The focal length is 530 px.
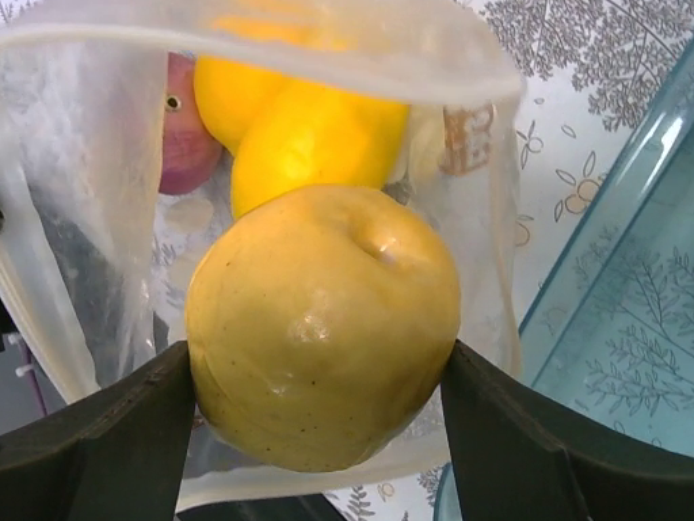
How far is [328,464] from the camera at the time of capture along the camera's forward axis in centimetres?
12.9

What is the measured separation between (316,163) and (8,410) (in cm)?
46.2

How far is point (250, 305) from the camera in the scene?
0.113m

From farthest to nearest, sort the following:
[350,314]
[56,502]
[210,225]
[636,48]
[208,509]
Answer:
[208,509] → [210,225] → [636,48] → [350,314] → [56,502]

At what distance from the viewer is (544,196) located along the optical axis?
25.0cm

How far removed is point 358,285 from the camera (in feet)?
0.376

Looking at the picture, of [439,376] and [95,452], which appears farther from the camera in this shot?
[439,376]

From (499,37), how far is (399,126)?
2.84 inches

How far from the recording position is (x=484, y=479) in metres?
0.105

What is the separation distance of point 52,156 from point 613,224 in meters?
0.220

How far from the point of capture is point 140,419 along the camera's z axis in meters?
0.095

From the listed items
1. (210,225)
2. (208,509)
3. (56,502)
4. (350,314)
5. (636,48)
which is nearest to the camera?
(56,502)

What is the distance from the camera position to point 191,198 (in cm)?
35.2

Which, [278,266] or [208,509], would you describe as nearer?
[278,266]

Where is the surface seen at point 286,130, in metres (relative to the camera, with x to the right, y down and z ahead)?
(-0.025, -0.053, 0.219)

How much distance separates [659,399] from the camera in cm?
23.4

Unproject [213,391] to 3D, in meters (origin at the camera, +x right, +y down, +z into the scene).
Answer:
(-0.031, 0.031, 0.122)

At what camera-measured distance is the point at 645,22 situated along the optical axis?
226 millimetres

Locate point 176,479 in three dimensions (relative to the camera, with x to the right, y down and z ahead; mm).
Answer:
(-39, 50, 117)

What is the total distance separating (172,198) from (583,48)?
0.844 feet

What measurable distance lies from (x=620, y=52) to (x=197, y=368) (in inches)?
8.52

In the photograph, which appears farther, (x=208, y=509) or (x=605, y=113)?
(x=208, y=509)

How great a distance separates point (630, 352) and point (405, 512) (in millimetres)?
151
